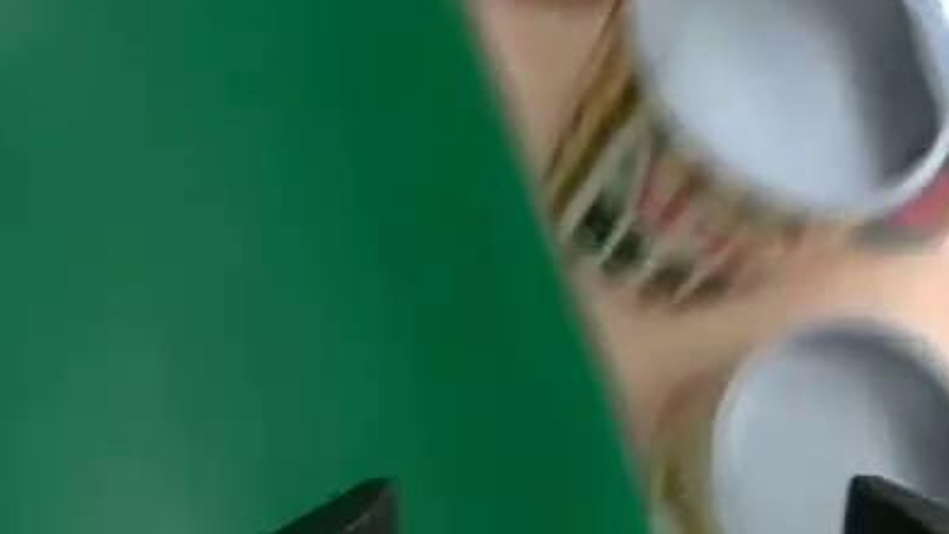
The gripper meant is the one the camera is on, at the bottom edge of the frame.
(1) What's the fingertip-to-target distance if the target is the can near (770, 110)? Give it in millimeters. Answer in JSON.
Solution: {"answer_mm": 75}
